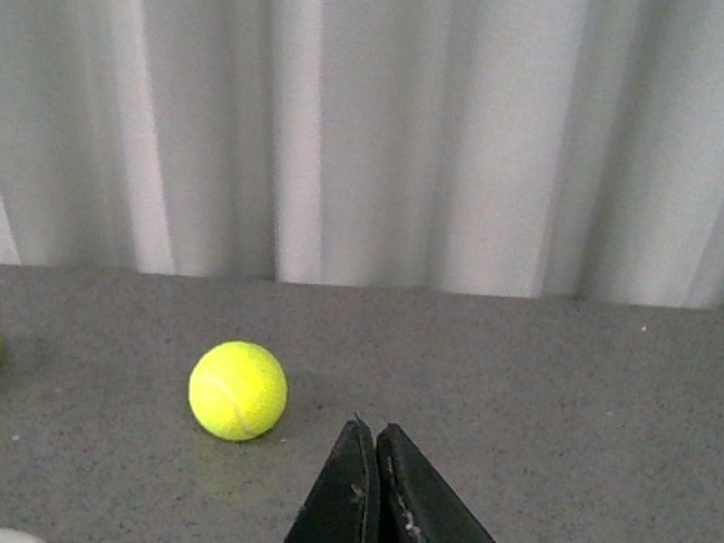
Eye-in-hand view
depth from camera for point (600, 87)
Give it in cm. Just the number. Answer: 62.6
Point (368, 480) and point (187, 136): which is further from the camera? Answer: point (187, 136)
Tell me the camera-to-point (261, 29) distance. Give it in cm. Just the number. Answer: 59.5
